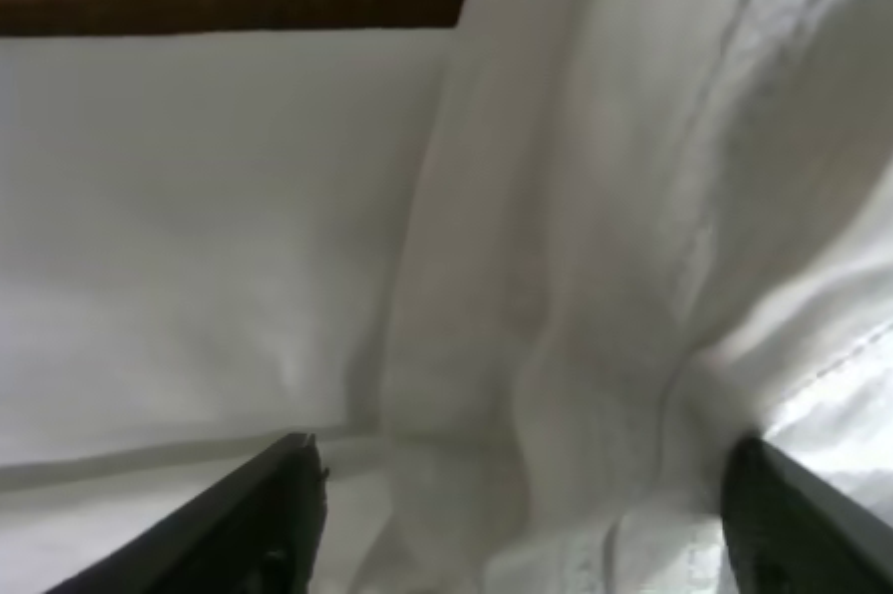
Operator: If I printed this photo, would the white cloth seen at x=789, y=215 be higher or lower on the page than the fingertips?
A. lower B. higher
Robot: B
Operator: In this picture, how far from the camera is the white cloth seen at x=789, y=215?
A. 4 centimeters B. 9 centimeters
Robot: B
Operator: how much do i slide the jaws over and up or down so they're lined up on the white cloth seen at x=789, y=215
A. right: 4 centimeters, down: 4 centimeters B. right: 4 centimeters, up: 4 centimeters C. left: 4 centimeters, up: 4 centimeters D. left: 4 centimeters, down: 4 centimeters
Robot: B
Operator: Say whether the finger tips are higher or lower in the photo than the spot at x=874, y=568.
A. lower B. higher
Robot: B
